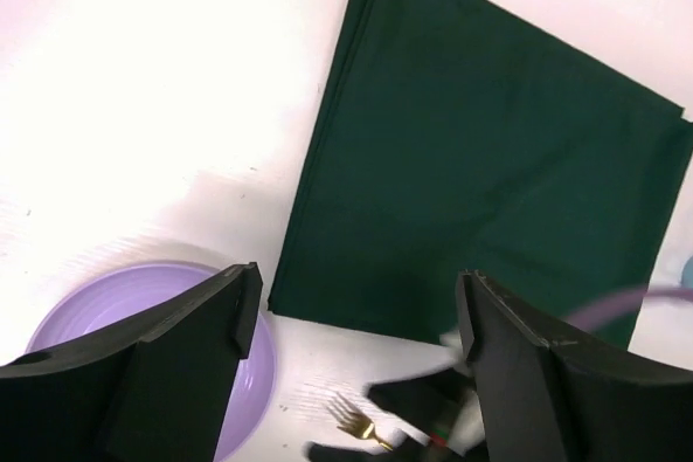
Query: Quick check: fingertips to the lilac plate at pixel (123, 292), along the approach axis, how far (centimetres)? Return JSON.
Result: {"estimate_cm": 11.9}
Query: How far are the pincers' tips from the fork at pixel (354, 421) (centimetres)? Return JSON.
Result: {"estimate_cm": 38.1}
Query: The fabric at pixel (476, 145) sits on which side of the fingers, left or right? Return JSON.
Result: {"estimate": "right"}
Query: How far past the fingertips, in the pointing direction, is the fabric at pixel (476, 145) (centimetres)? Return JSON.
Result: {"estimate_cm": 29.1}
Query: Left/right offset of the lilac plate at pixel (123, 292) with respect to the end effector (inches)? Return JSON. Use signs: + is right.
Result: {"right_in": -8.2}
